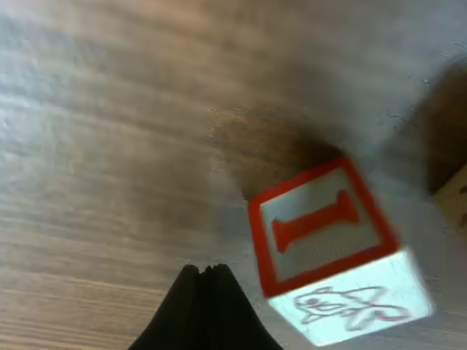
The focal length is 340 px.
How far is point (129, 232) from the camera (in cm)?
10.0
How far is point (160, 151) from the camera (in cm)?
8.2
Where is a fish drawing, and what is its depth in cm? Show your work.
Location: (350, 304)
Edges: (300, 309), (402, 307)
Size in pixels = √((402 - 300)² + (309 - 307)²) = 102 px
Real size ≈ 2.3 cm
Distance from the camera = focal length × real size / size in pixels = 340 × 2.3 / 102 = 7.7 cm
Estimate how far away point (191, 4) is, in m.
0.062
